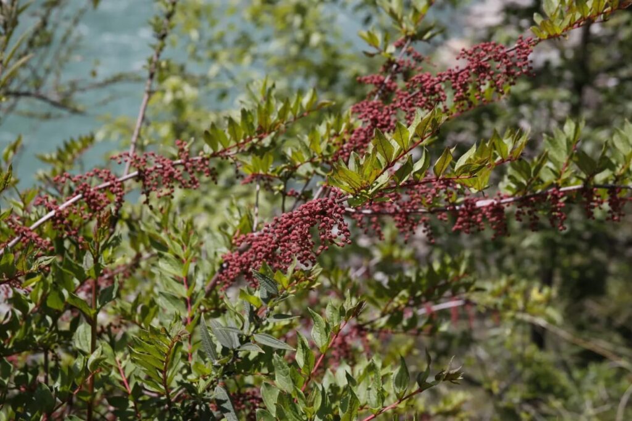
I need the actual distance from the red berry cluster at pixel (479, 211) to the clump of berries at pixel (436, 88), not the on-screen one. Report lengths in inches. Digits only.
5.0
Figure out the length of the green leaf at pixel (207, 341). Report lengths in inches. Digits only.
1.6
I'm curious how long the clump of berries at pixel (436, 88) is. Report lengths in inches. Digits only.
8.1
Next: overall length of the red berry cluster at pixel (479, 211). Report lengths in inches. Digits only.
10.4
